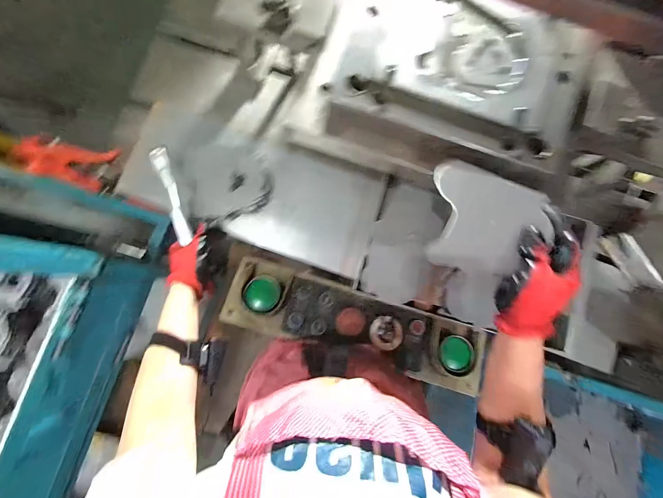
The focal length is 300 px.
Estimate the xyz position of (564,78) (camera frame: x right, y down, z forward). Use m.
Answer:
(0.319, -0.234, 0.410)

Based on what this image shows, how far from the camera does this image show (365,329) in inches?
25.00

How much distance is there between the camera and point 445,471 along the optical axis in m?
0.242

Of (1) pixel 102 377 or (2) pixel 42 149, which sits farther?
(1) pixel 102 377

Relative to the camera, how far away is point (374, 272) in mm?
522

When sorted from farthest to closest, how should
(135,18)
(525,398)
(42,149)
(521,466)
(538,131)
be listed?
(135,18)
(42,149)
(538,131)
(525,398)
(521,466)

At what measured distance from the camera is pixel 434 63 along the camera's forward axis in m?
0.410

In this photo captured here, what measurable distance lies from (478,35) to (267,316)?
599 mm

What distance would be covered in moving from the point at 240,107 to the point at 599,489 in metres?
1.621

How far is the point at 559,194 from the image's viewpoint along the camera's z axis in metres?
0.649

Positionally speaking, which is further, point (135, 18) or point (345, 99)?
point (135, 18)

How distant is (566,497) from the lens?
1.027 metres

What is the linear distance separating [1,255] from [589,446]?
6.773 feet

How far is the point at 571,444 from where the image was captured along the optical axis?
107.0cm

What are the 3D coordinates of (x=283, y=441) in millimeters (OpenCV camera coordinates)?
(-40, 160, 249)

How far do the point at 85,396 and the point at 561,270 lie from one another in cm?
91.5

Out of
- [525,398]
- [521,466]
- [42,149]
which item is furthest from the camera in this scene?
[42,149]

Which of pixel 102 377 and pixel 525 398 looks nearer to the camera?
pixel 525 398

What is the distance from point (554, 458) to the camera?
1081 millimetres

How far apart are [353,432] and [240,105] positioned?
0.596m

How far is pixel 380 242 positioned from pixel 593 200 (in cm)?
44.5

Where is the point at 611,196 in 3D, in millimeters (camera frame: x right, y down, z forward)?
(528, -99, 565)

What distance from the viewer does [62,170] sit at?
0.538m
